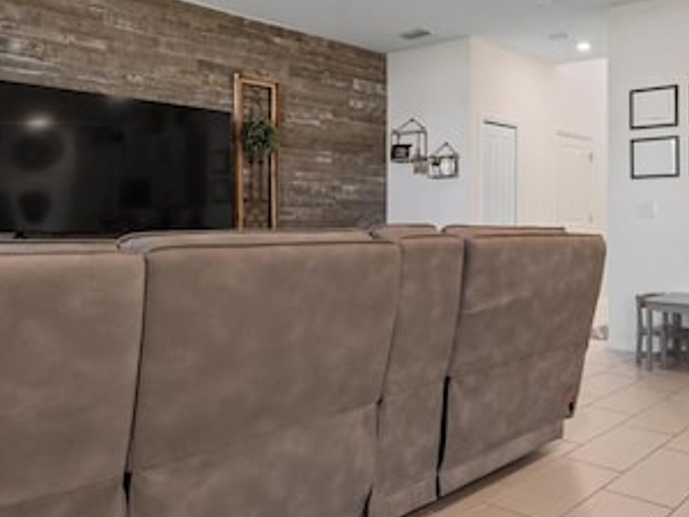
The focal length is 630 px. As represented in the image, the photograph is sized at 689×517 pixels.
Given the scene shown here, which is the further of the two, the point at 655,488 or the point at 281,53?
the point at 281,53

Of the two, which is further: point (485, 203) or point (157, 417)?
point (485, 203)

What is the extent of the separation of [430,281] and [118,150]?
3.56 meters

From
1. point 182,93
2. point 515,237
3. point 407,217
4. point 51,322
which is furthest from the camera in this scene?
point 407,217

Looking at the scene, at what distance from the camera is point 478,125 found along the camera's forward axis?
592 cm

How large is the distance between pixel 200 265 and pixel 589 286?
171cm

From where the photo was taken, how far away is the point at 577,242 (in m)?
2.43

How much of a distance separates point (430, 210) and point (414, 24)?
1.79 meters

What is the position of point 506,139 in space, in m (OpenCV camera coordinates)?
(1.67, -1.23, 6.23)

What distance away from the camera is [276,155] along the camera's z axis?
19.1 ft

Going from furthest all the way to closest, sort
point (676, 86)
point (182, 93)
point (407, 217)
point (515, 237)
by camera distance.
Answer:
point (407, 217)
point (182, 93)
point (676, 86)
point (515, 237)

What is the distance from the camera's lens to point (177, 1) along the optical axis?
5229 mm

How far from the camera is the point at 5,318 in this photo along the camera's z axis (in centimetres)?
127

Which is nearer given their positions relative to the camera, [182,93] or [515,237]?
[515,237]

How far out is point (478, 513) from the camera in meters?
2.23

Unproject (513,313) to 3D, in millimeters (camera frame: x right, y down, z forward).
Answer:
(622, 198, 2249)

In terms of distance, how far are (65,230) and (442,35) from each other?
3.53 meters

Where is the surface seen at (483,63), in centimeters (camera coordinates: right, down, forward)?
(137, -191, 592)

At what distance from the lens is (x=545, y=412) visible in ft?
8.59

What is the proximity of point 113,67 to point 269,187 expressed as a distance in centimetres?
153

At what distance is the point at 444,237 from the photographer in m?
2.00

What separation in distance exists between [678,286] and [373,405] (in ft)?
11.3

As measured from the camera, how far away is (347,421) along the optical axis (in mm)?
1885
